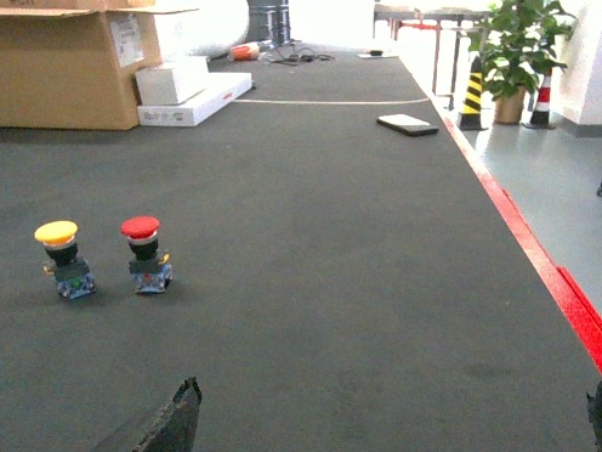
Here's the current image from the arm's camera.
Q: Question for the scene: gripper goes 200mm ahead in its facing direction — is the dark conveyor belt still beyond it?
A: yes
